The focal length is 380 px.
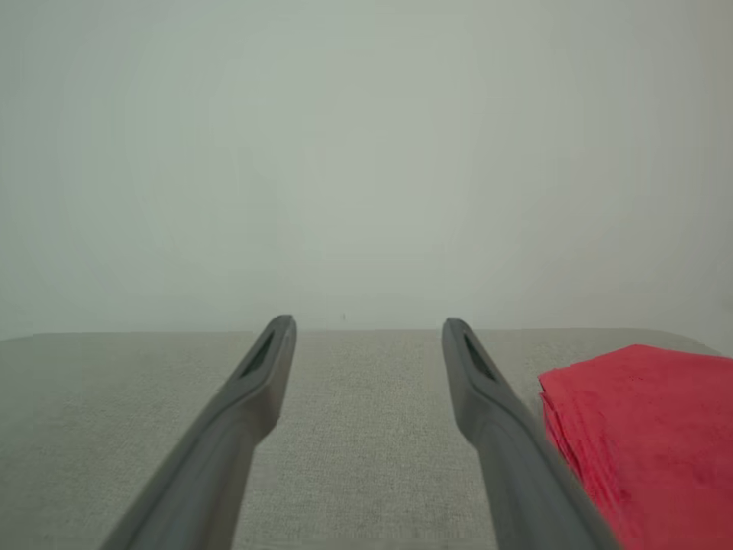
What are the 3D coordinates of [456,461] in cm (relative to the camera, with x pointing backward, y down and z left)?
(-26.1, 13.0, -6.3)

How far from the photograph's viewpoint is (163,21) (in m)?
0.375

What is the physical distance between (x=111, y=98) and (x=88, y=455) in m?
0.358

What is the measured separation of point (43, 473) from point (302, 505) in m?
0.217

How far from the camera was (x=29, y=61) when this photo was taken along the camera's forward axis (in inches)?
15.81

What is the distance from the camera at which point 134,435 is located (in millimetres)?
316

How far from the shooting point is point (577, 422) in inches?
8.81

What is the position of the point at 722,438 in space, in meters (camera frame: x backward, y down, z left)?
(-0.202, 0.093, -0.202)

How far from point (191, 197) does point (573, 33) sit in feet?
1.523

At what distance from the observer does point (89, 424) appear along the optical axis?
340 mm

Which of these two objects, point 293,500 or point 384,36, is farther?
point 384,36

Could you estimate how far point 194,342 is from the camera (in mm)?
479

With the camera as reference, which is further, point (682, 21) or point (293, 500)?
point (682, 21)

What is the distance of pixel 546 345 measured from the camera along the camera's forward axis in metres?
0.410

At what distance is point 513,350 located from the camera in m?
0.403

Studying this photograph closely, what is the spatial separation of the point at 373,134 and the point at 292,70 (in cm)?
10.5

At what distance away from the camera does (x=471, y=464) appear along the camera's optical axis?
25.8cm

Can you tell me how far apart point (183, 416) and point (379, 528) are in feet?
0.667

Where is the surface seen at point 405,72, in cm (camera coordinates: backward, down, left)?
(-39.5, -21.5, -4.1)

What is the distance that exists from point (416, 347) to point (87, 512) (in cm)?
30.6

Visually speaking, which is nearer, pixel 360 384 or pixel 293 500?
pixel 293 500
